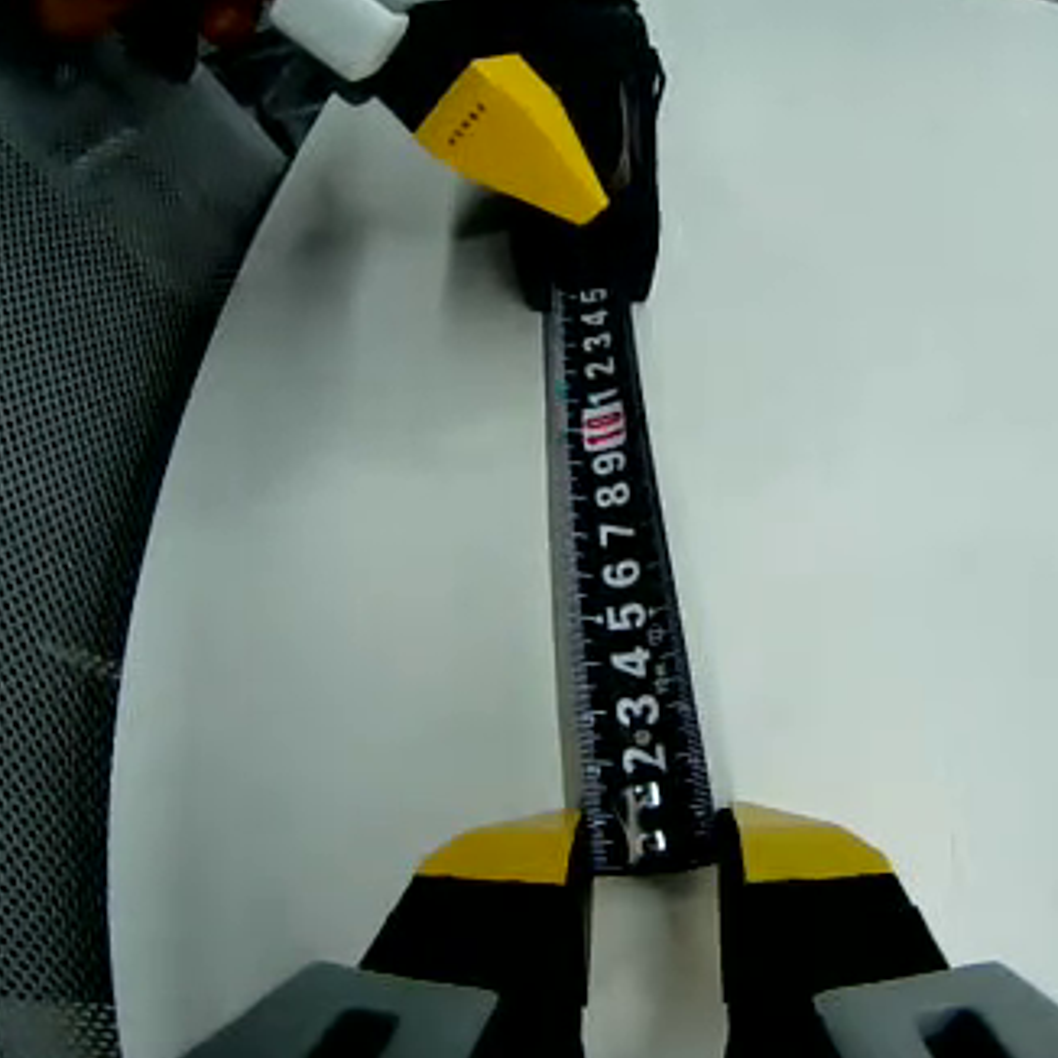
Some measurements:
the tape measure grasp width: 0.023 m.
